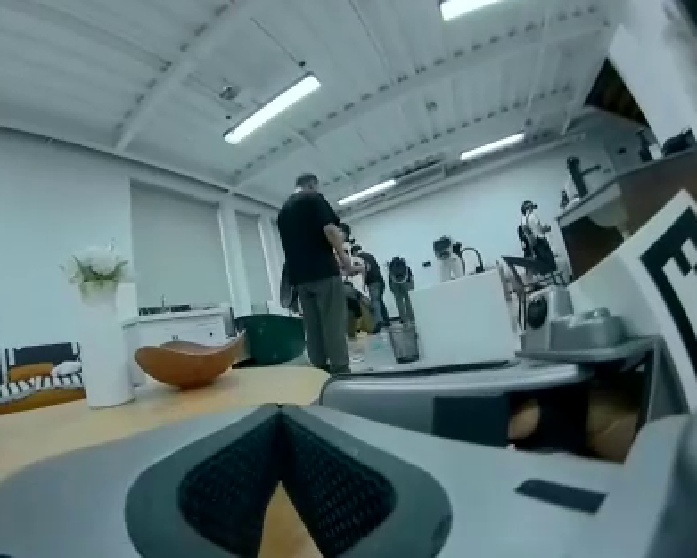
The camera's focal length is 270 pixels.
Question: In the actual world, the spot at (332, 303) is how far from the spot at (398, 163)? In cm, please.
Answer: 351.6 cm

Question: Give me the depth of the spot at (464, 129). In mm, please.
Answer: 4040 mm

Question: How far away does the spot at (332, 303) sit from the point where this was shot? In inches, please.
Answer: 70.7 in

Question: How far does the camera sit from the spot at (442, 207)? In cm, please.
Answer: 530.0 cm

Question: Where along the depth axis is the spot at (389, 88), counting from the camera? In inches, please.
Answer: 110.4 in

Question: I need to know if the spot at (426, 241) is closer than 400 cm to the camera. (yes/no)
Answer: No

